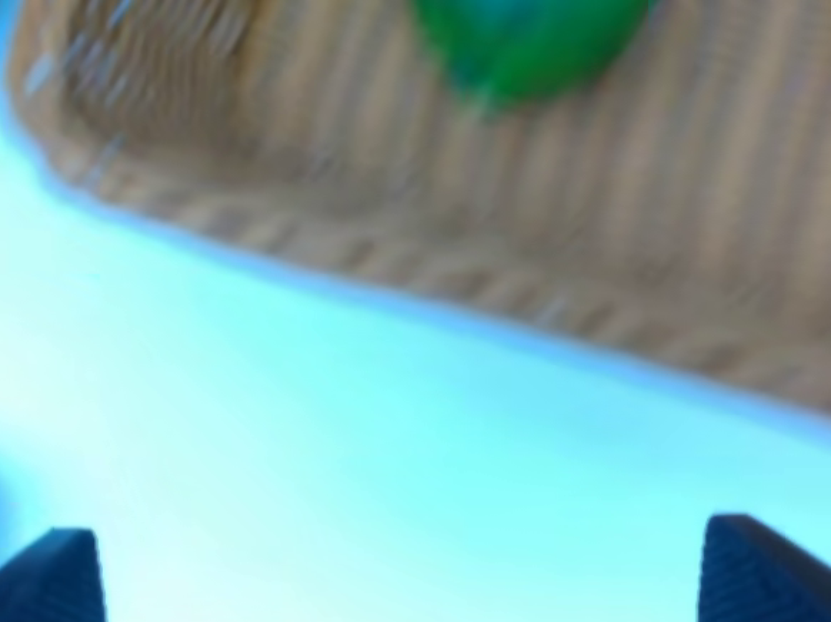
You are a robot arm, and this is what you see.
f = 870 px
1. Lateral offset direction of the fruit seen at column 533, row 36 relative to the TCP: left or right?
Right.
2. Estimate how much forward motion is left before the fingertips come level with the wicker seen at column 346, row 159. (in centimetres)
16.6 cm.
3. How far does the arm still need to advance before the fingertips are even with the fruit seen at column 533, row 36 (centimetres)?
13.8 cm.
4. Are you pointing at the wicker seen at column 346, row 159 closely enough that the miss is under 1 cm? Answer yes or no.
No.
